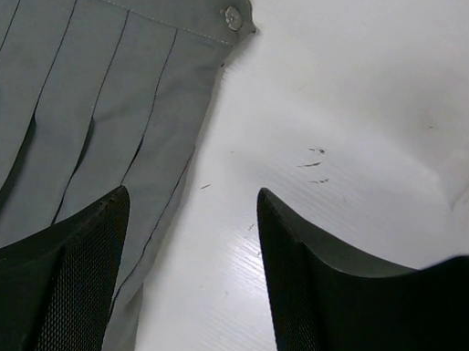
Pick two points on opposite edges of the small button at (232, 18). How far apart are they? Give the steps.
True size ≈ 1.5 cm
Edge pixels: (228, 8), (238, 29)
Size in pixels = √((238 - 228)² + (29 - 8)²) = 23 px
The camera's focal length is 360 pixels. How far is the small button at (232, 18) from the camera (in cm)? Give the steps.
Distance = focal length × true size / size in pixels = 360 × 1.5 / 23 = 23.5 cm
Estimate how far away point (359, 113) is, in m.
0.243
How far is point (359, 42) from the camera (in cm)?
23.3
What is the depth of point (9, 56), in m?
0.268
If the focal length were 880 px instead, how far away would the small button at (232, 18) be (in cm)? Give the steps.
Distance = focal length × true size / size in pixels = 880 × 1.5 / 23 = 57.4 cm
